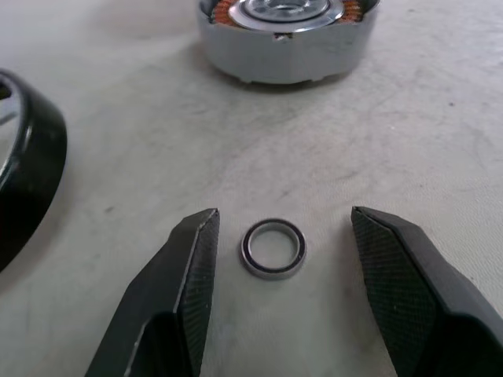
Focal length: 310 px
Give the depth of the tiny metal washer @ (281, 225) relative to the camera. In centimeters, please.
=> 10.7
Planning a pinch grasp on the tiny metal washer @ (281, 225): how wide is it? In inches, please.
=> 0.8
